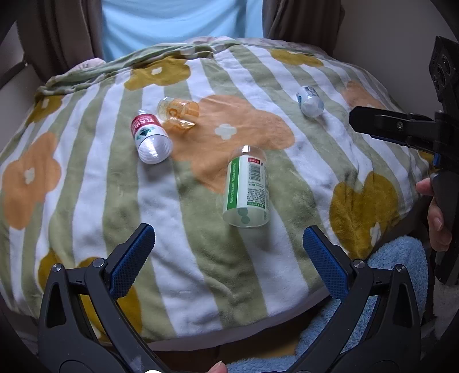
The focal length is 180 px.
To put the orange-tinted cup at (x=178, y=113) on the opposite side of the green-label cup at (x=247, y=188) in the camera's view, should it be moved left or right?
right
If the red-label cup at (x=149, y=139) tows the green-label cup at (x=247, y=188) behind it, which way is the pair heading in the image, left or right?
left
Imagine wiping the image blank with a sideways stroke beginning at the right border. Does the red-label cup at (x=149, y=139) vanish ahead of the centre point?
no
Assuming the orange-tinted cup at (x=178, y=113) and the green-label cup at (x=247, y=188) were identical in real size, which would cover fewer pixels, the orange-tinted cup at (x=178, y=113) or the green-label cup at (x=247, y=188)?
the orange-tinted cup
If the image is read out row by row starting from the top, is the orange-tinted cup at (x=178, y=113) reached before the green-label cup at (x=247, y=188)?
yes
